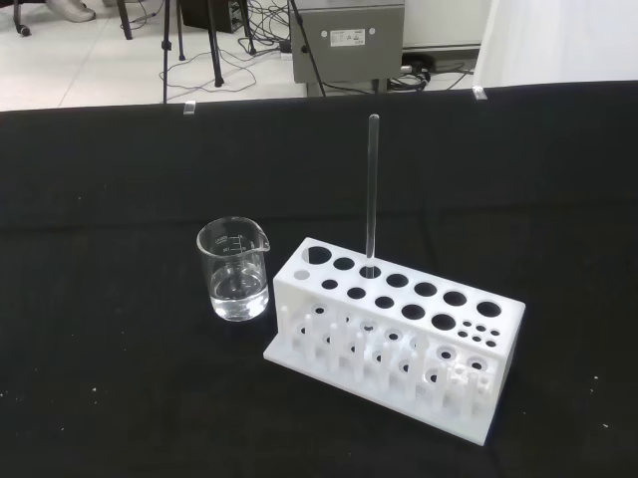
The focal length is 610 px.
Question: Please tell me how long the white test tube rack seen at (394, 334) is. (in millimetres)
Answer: 229

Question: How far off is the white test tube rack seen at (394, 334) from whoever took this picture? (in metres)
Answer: 0.558

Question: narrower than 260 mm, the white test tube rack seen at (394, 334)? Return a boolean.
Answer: true

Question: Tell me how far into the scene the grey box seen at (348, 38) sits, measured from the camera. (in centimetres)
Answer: 245.4

